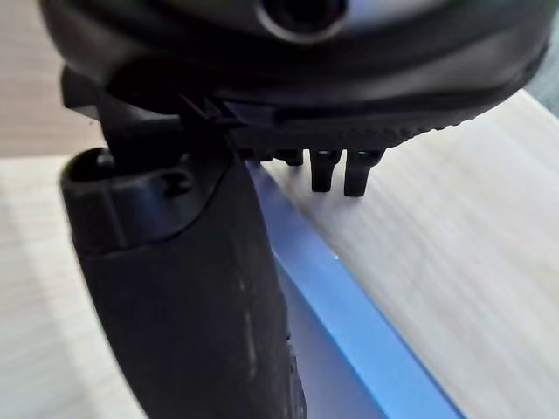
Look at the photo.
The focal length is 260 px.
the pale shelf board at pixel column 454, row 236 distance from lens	14.4 centimetres
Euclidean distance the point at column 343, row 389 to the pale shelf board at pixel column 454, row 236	9.8 centimetres
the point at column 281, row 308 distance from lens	7.6 centimetres
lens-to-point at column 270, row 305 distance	6.9 centimetres
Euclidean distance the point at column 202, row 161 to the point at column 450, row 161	14.1 centimetres
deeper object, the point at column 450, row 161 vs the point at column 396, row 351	The point at column 450, row 161
